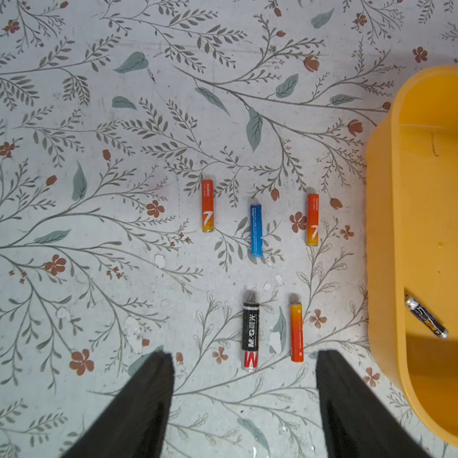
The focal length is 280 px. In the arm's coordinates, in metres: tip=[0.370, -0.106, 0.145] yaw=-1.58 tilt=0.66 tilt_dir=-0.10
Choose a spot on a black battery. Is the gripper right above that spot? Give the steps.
Black battery: at (250, 335)
Where the gripper would land: (241, 307)
Gap right in the picture ≈ 0.007 m
Gap up in the picture ≈ -0.020 m
Picture right, in the arm's axes = (cos(yaw), sin(yaw)) = (cos(-1.58), sin(-1.58)) = (-0.009, -1.000)
Picture up, in the arm's axes = (-sin(yaw), cos(yaw)) = (1.000, -0.009)
Move = gap right × picture right + gap up × picture up = 0.007 × (-0.009, -1.000) + (-0.020) × (1.000, -0.009) = (-0.020, -0.007) m
New position = tip + move = (0.370, -0.106) + (-0.020, -0.007) = (0.350, -0.113) m
Distance to move = √((-0.020)² + (-0.007)²) = 0.021 m
Lined up (within 0.02 m)? 0.021 ≥ 0.02, so no
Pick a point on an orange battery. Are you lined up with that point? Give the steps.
Orange battery: at (296, 331)
Where the gripper would land: (241, 307)
Gap right in the picture ≈ 0.045 m
Gap up in the picture ≈ -0.019 m
Picture right, in the arm's axes = (cos(yaw), sin(yaw)) = (cos(-1.58), sin(-1.58)) = (-0.009, -1.000)
Picture up, in the arm's axes = (-sin(yaw), cos(yaw)) = (1.000, -0.009)
Move = gap right × picture right + gap up × picture up = 0.045 × (-0.009, -1.000) + (-0.019) × (1.000, -0.009) = (-0.019, -0.045) m
New position = tip + move = (0.370, -0.106) + (-0.019, -0.045) = (0.351, -0.151) m
Distance to move = √((-0.019)² + (-0.045)²) = 0.049 m
Lined up (within 0.02 m)? 0.049 ≥ 0.02, so no
